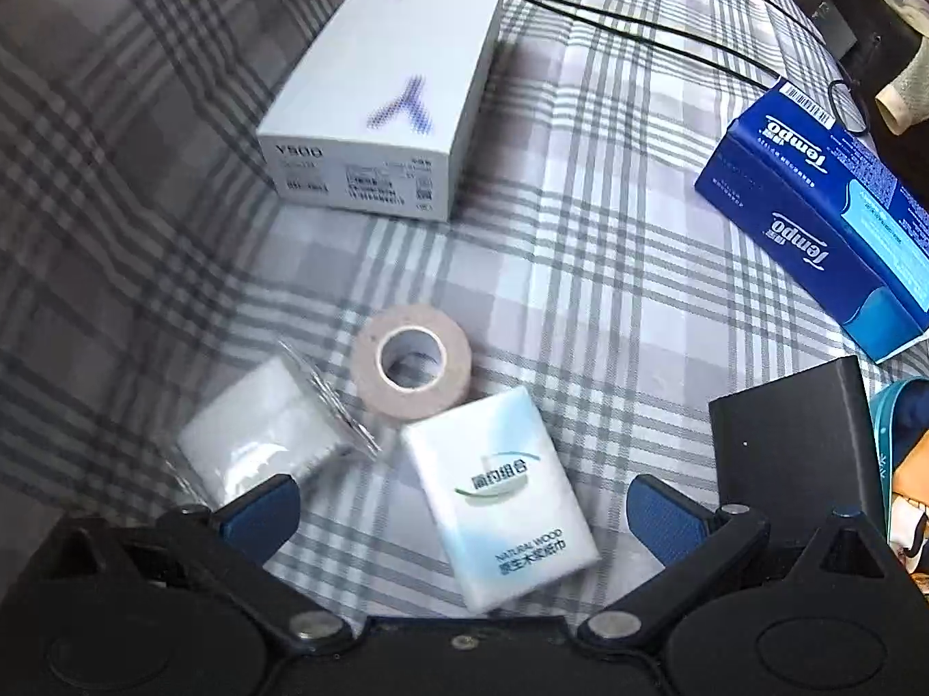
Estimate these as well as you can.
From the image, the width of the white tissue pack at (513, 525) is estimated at 4.9 centimeters.
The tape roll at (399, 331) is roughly 4.7 centimeters across.
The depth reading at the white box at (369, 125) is 20.5 centimeters.
